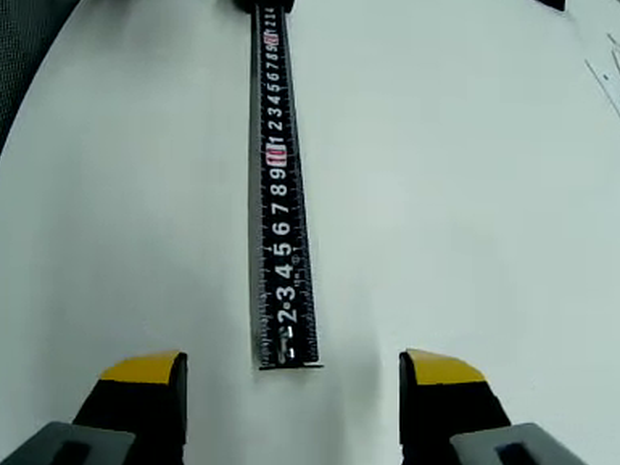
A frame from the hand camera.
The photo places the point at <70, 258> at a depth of 0.15 m.
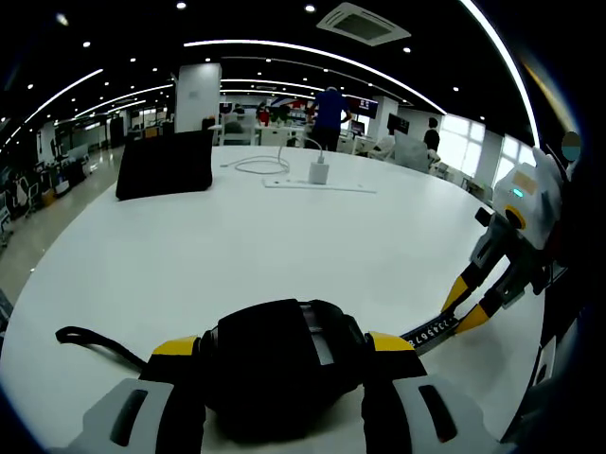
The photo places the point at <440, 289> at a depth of 0.21 m.
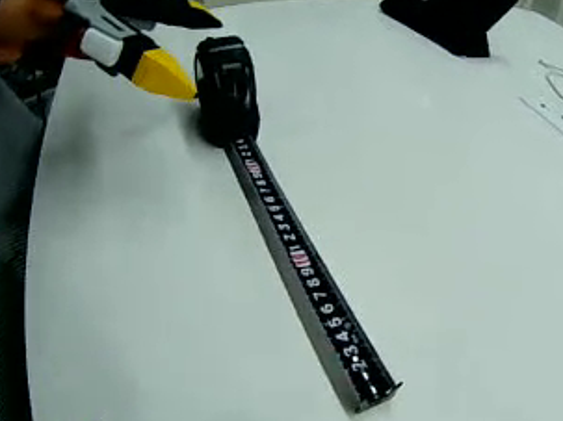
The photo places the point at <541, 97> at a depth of 0.46 m.
